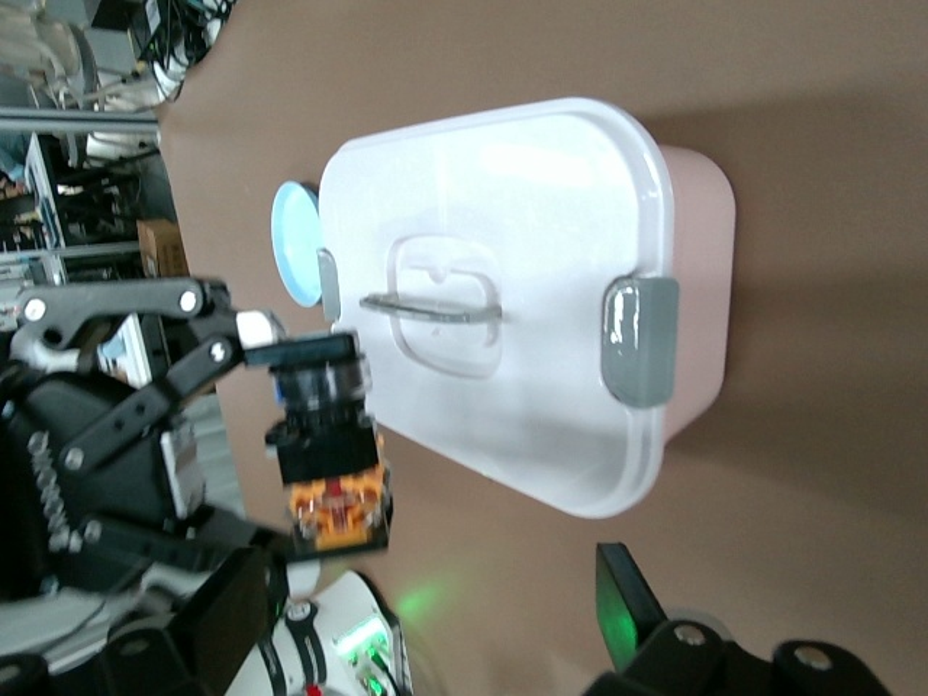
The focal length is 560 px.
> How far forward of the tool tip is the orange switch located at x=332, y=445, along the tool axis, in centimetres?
1.8 cm
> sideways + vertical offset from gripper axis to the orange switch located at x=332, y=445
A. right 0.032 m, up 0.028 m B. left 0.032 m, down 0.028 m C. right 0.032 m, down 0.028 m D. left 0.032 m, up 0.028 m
D
